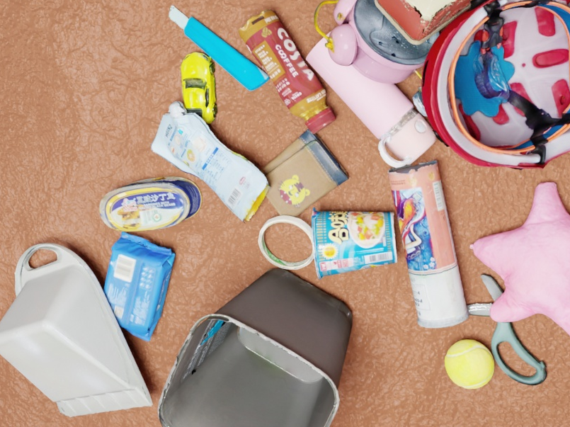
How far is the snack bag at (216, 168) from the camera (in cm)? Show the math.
Edges: (160, 121), (262, 201)
True span parallel to the image plane ≈ 18.5 cm
Apparent span = √((262 − 160)² + (201 − 121)²) = 130 px
Focal length ≈ 650 px
Depth = focal length × true span / apparent span = 650 × 18.5 / 130 = 92.5 cm
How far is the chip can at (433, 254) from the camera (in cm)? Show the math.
Edges: (411, 166), (445, 327)
True span parallel to the image plane ≈ 22.2 cm
Apparent span = √((445 − 411)² + (327 − 166)²) = 165 px
Depth = focal length × true span / apparent span = 650 × 22.2 / 165 = 87.5 cm
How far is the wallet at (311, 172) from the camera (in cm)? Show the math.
Edges: (268, 199), (330, 152)
True span parallel to the image plane ≈ 11.1 cm
Apparent span = √((330 − 268)² + (199 − 152)²) = 78 px
Depth = focal length × true span / apparent span = 650 × 11.1 / 78 = 92.5 cm
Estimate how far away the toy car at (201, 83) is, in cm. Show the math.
Edges: (202, 52), (206, 122)
True span parallel to the image plane ≈ 10.2 cm
Apparent span = √((206 − 202)² + (122 − 52)²) = 70 px
Depth = focal length × true span / apparent span = 650 × 10.2 / 70 = 94.7 cm
